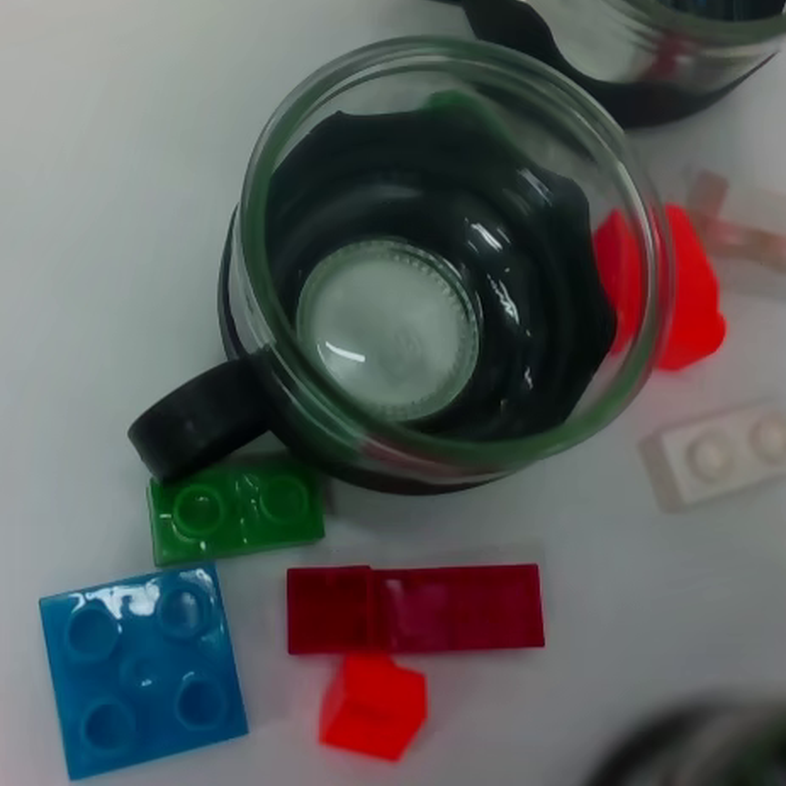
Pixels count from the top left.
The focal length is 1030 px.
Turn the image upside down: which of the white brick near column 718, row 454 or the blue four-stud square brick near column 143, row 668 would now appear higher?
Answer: the blue four-stud square brick
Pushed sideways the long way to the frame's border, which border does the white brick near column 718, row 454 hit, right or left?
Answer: left
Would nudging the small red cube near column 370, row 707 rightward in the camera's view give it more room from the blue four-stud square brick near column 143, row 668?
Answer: yes
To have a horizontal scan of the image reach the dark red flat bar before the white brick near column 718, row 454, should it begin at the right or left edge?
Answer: left
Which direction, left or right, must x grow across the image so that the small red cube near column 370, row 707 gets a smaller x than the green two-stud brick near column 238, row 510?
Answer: left
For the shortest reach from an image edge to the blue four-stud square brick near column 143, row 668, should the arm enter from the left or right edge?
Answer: left
